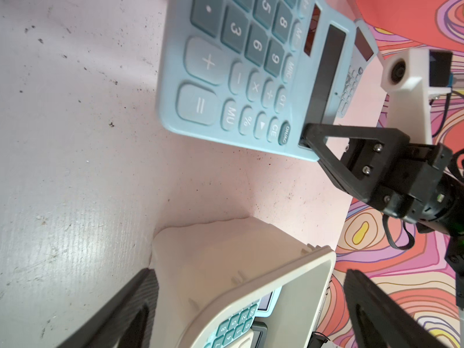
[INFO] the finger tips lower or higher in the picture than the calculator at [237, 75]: lower
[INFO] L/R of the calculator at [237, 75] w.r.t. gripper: left
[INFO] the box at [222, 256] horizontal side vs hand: left
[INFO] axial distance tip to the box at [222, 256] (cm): 8
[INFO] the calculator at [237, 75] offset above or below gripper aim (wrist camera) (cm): 8 up
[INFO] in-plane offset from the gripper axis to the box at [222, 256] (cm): 4 left and 7 down
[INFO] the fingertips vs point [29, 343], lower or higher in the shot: higher
